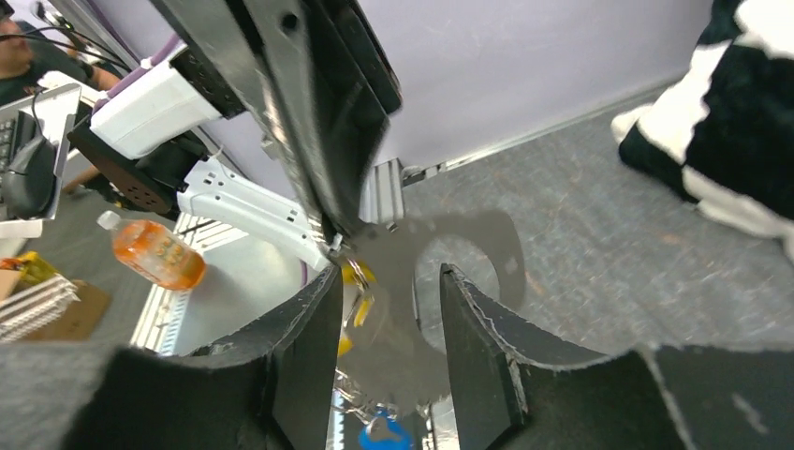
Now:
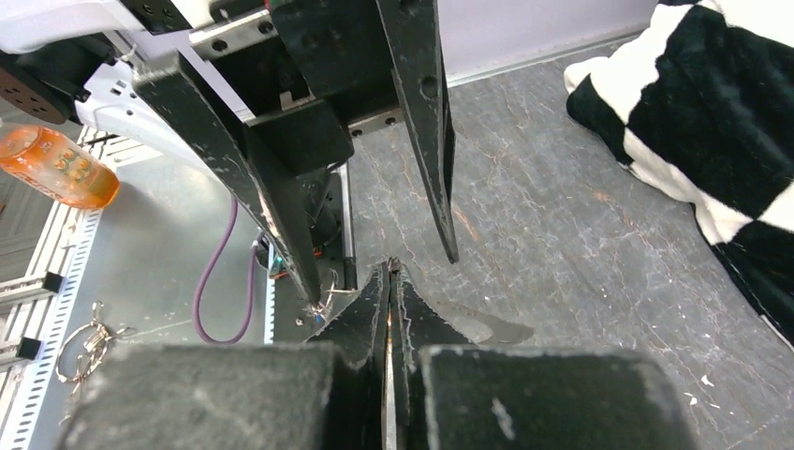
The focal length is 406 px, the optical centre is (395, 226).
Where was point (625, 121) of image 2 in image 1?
[682, 159]
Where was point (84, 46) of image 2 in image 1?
[184, 148]
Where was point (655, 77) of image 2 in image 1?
[705, 114]
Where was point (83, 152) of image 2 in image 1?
[178, 239]
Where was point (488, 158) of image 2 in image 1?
[544, 213]
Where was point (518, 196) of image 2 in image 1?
[580, 247]
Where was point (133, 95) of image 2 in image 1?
[221, 182]
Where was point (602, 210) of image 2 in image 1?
[674, 253]
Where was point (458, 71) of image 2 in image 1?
[506, 136]
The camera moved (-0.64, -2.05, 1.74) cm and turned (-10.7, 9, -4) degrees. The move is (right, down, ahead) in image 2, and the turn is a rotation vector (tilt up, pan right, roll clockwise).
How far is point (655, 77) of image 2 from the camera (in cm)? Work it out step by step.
Match in image 1: (705, 114)
Lens distortion: small
Without the rotation = (705, 114) rotated by (10.7, -9, 4) degrees = (639, 63)
Shift in x = 639 - 655 = -16 px
Pixels from centre = 639 - 395 = 244 px
Depth = (focal length × move right - pixels from centre × move ahead) / shift = (406 × (-0.64) - 244 × 1.74) / (-16) = (-259.84 - 424.56) / (-16) = -684.4 / (-16) = 42.8 cm
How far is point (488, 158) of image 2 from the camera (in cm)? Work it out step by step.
Match in image 1: (544, 213)
Lens distortion: small
Without the rotation = (544, 213) rotated by (10.7, -9, 4) degrees = (480, 146)
Shift in y = 146 - 158 = -12 px
Pixels from centre = 146 - 226 = -80 px
Depth = (focal length × move down - pixels from centre × move ahead) / shift = (406 × (-2.05) - (-80) × 1.74) / (-12) = (-832.3 - (-139.2)) / (-12) = -693.1 / (-12) = 57.8 cm
